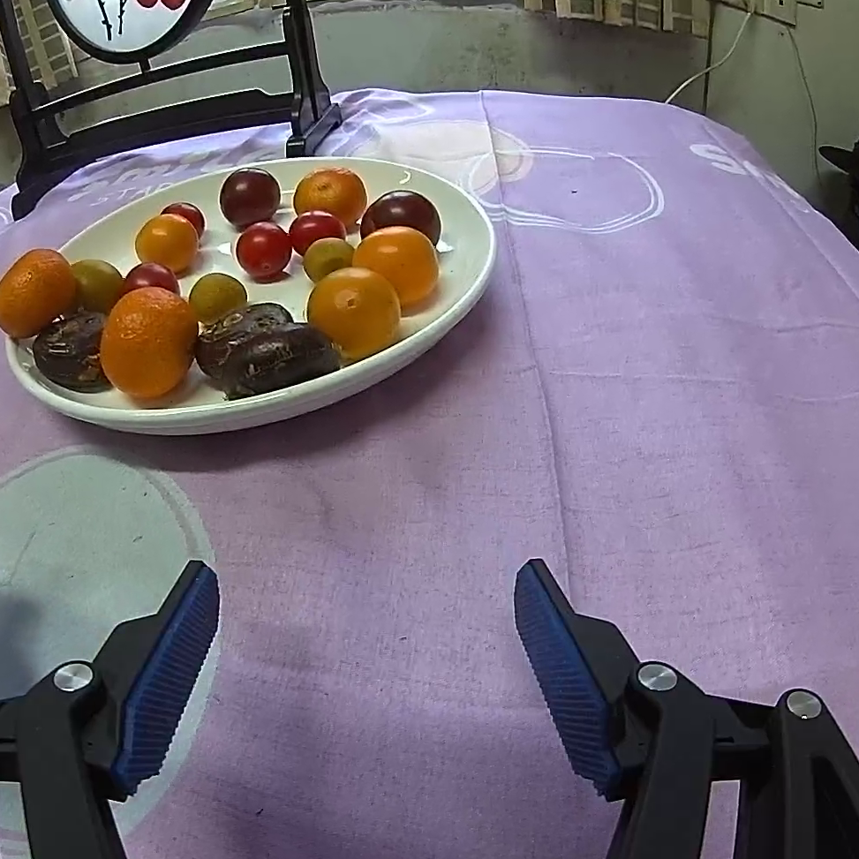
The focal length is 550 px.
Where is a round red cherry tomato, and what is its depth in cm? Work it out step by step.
Position in the image: (313, 225)
Endpoints: (289, 239), (339, 218)
Span in the image = √((339 - 289)² + (239 - 218)²) = 54 px
Real span ≈ 2.9 cm
Depth = focal length × real span / span in the image = 550 × 2.9 / 54 = 29.5 cm
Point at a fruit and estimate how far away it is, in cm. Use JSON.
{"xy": [34, 292], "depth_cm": 20.8}
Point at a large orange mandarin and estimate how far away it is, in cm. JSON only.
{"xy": [152, 328], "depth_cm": 19.3}
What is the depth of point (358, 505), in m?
0.182
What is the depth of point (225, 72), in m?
0.964
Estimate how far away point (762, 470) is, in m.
0.162
